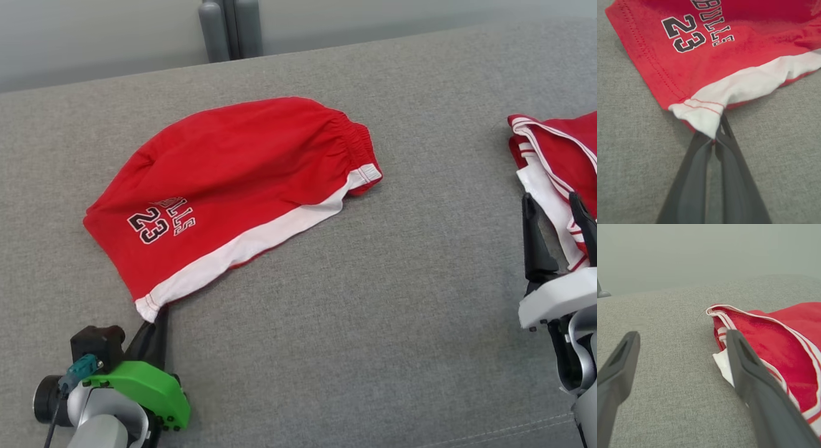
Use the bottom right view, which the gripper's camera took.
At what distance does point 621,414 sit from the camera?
0.19 meters

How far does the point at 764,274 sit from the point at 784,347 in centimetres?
58.2

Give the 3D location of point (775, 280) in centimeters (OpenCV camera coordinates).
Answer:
(12.5, -10.4, 42.6)

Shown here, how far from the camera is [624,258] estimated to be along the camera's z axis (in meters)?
0.62

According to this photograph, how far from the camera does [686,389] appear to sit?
21.5cm

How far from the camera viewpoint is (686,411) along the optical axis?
0.20 meters

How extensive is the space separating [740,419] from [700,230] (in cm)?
57.1

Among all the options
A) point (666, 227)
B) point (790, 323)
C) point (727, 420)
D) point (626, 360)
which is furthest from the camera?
point (666, 227)

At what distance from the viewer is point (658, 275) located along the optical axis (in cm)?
67.7

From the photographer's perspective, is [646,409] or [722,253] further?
[722,253]

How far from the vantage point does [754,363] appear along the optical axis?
0.299ft

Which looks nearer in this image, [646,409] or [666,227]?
[646,409]

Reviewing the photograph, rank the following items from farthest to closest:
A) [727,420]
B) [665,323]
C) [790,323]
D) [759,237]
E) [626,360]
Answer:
[759,237], [665,323], [790,323], [727,420], [626,360]

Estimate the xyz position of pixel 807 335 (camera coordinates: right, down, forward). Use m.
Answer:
(0.100, -0.001, 0.239)

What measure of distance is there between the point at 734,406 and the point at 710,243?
563 mm

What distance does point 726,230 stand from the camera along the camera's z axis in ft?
2.08

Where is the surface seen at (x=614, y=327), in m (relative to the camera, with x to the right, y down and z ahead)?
(-0.131, -0.012, 0.291)

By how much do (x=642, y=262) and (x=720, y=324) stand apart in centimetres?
49.8

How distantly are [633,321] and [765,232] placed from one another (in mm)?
542

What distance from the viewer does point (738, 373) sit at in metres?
0.09

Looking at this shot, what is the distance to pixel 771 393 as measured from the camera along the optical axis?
78 mm

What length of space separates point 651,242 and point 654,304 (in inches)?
13.84

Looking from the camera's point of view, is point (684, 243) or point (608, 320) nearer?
point (608, 320)
